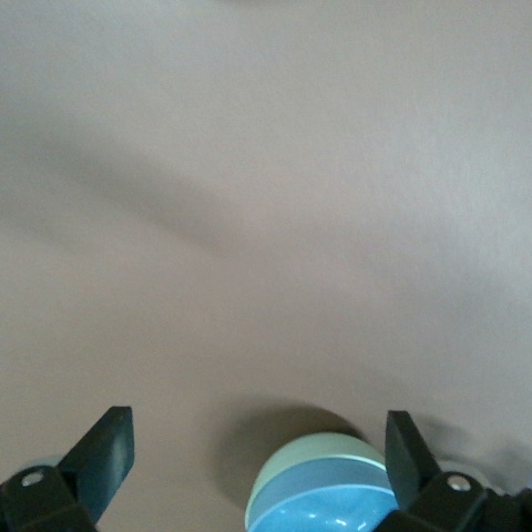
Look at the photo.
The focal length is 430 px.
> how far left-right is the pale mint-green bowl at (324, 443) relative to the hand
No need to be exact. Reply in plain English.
Roughly 39 millimetres to the right for the pale mint-green bowl.
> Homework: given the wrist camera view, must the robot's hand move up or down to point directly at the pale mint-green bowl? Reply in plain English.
Looks like down.
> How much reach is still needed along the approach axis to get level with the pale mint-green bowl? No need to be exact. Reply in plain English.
Still 169 millimetres.
